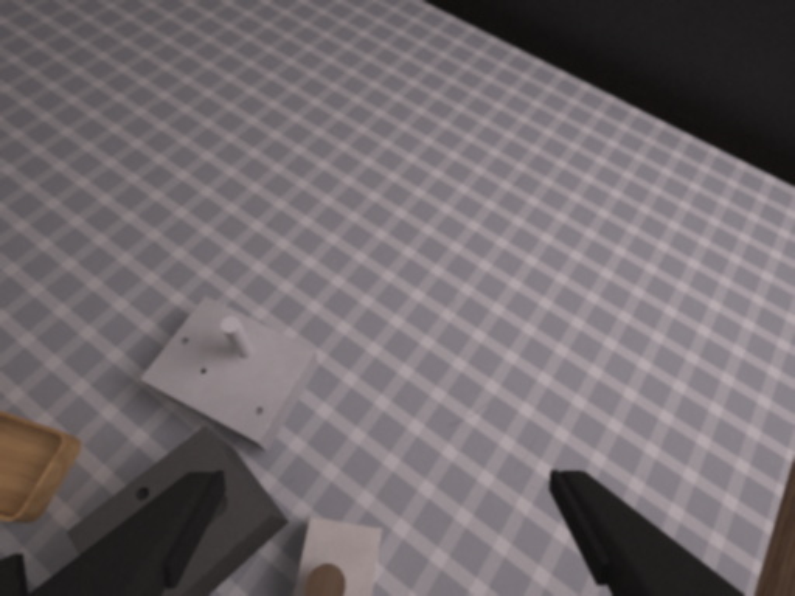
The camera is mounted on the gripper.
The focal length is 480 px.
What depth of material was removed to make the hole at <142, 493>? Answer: 10 mm
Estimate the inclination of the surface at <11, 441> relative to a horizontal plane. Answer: 0 deg
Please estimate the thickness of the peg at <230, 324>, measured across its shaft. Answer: 11 mm
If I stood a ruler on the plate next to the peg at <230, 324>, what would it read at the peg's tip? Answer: 44 mm
